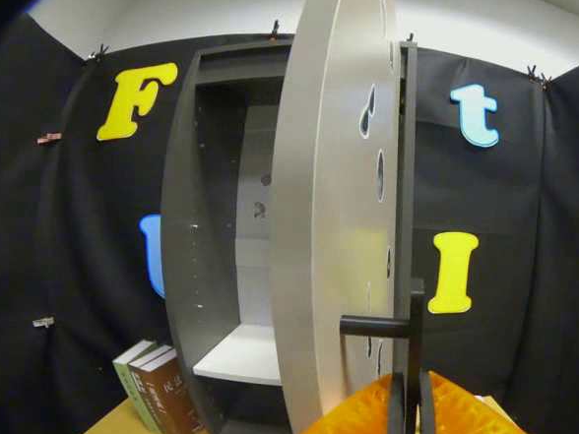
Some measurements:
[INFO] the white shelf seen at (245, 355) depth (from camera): 58.3 cm
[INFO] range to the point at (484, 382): 99.9 cm
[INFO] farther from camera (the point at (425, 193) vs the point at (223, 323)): The point at (425, 193)
